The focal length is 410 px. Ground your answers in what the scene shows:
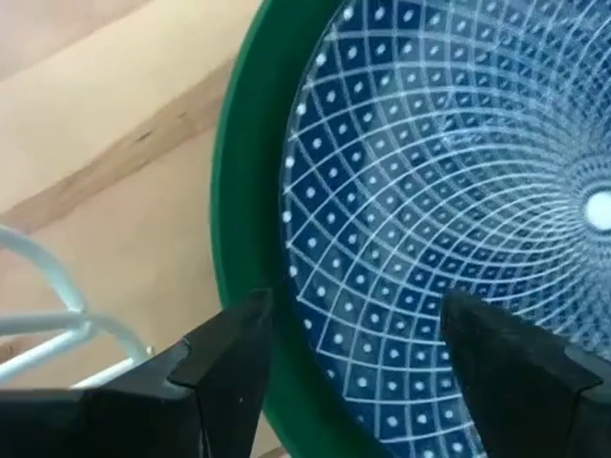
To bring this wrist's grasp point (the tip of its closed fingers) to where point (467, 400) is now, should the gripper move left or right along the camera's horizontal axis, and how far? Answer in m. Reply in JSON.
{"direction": "right", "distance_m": 0.022}

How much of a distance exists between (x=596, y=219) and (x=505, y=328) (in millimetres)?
92

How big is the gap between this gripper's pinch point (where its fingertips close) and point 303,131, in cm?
6.2

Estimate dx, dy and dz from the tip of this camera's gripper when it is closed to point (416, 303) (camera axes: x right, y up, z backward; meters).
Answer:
(0.024, -0.005, -0.031)

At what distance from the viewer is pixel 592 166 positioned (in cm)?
14.0

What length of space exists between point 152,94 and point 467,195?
0.121m

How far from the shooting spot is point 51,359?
0.156m

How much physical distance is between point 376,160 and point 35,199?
0.127m

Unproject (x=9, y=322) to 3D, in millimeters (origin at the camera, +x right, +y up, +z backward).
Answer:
(-110, -35, -157)

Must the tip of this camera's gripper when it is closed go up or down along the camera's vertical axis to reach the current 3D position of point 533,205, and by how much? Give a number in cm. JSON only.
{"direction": "up", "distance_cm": 2.8}

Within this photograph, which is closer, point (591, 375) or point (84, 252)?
point (591, 375)

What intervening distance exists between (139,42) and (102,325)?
0.349 feet

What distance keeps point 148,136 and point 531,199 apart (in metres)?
0.140

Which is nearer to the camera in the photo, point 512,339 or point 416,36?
point 512,339

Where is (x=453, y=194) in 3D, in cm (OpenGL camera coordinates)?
(5.1, 1.2, -14.0)

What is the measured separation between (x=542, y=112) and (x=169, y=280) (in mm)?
146

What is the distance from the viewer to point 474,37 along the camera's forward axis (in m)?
0.137

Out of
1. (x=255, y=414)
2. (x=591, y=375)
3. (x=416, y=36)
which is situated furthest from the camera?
(x=416, y=36)

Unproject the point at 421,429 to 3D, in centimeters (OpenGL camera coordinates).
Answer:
(3.9, -6.8, -13.7)

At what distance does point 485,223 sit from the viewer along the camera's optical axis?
5.52 inches

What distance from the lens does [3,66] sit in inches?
6.23

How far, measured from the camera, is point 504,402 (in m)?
0.075

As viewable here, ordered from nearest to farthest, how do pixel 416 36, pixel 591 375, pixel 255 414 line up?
pixel 591 375
pixel 255 414
pixel 416 36

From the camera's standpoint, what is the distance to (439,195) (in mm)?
140

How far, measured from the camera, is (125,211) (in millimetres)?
156

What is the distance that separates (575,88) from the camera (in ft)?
0.453

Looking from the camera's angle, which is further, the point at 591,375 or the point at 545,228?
the point at 545,228
